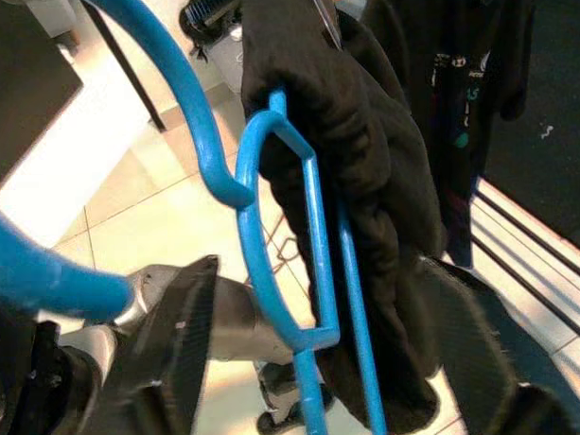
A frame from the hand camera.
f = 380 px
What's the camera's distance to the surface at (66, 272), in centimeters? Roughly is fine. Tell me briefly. About 7 cm.
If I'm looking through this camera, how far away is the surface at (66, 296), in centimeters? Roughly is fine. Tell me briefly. Roughly 7 cm from the viewpoint.
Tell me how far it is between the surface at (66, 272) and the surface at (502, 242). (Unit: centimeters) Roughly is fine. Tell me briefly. Looks like 102 cm.
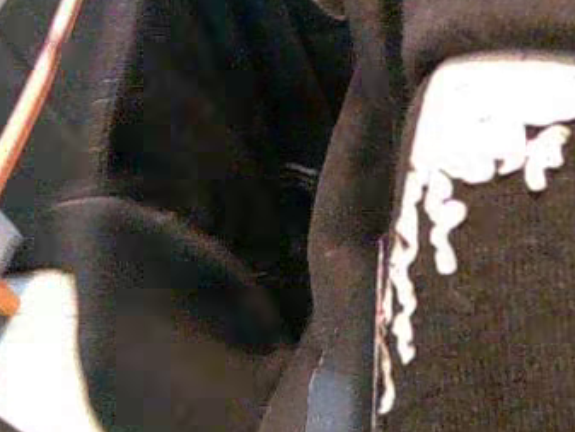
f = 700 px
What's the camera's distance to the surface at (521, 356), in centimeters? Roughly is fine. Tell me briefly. About 6 cm.
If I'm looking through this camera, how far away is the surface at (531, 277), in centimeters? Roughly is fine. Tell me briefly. Roughly 6 cm from the viewpoint.
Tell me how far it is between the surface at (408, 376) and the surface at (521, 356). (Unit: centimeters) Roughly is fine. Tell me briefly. Looks like 1 cm.
